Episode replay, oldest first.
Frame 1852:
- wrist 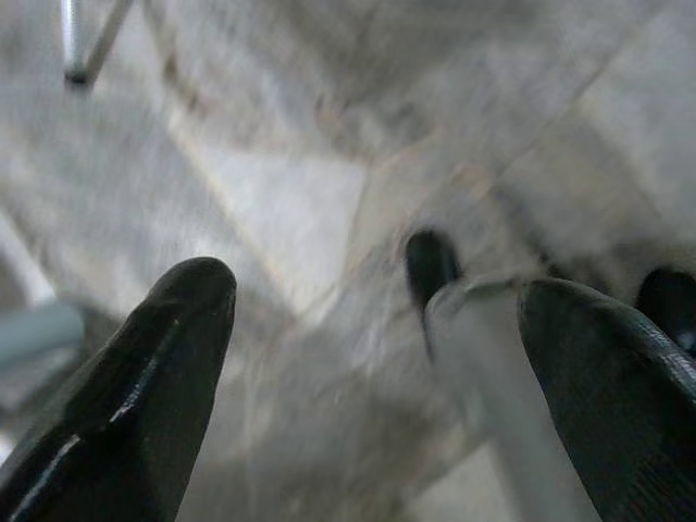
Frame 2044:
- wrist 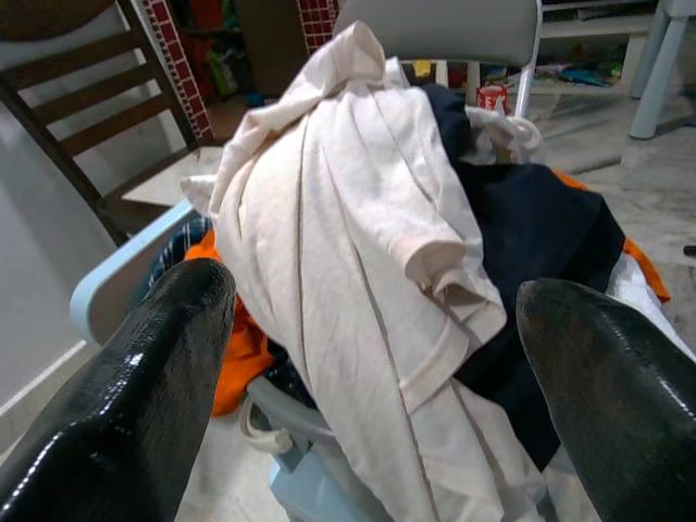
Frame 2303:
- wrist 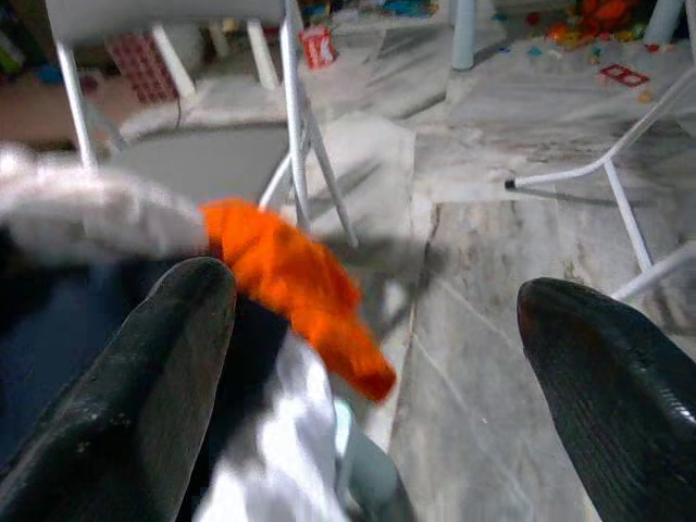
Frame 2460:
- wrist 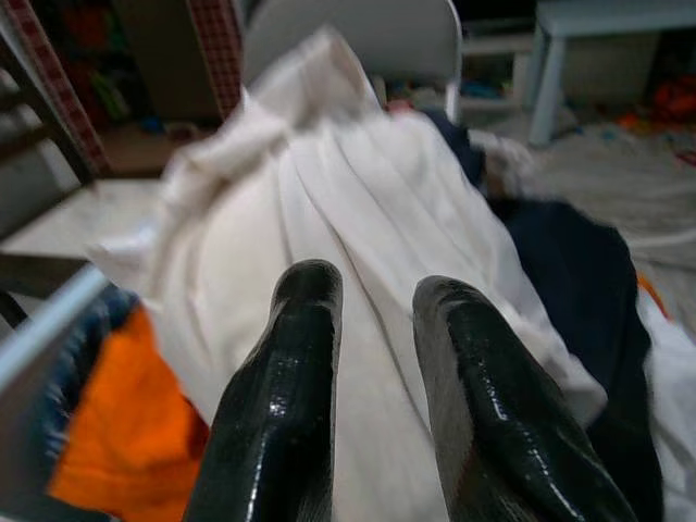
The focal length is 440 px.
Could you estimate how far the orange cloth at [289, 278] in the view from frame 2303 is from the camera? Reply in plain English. 286 mm from the camera.
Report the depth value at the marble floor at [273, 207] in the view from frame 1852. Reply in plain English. About 641 mm.
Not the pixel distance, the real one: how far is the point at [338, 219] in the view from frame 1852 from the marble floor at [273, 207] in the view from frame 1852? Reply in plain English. 98 mm
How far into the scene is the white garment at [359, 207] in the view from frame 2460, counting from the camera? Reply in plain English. Depth: 201 mm.
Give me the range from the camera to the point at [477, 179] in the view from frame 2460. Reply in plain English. Roughly 252 mm.
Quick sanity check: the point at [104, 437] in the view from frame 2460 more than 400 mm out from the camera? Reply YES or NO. NO
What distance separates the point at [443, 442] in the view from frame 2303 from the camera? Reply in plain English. 781 mm.
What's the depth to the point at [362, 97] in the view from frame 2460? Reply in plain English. Estimated at 266 mm.
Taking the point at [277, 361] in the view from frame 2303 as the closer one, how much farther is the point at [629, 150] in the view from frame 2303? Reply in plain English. Estimated 950 mm.
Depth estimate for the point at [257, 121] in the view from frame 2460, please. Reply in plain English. 250 mm.
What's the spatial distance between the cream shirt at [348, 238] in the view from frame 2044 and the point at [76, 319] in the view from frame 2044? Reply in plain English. Approximately 264 mm.
